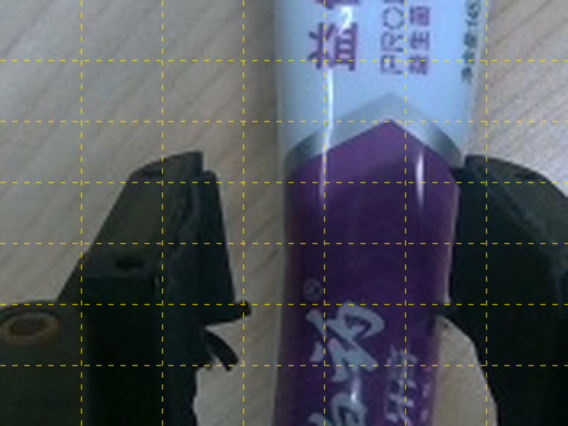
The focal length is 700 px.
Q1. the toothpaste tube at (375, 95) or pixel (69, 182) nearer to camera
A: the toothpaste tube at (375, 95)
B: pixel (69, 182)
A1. A: the toothpaste tube at (375, 95)

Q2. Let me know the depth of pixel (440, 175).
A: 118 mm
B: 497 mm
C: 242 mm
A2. A: 118 mm

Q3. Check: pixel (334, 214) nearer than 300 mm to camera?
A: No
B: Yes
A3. B: Yes

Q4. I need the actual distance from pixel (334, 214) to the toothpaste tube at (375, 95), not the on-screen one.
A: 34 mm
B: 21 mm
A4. B: 21 mm

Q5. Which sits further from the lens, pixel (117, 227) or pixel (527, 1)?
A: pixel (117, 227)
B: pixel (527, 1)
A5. B: pixel (527, 1)

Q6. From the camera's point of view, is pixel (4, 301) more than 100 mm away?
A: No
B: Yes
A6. B: Yes

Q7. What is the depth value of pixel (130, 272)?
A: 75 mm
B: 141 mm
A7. A: 75 mm

